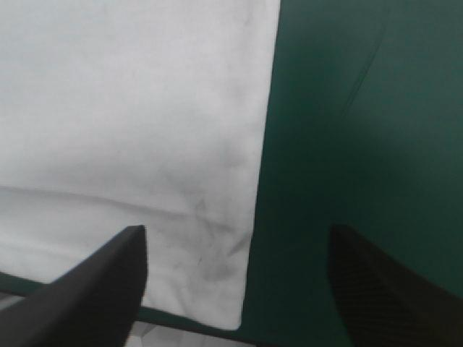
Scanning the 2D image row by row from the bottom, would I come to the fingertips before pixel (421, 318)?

No.

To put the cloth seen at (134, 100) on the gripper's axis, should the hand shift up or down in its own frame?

Up.

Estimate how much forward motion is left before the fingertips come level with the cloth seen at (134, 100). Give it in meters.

0.052 meters.

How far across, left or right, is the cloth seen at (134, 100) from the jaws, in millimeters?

Left: 44 millimeters.

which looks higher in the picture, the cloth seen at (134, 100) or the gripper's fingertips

The cloth seen at (134, 100).

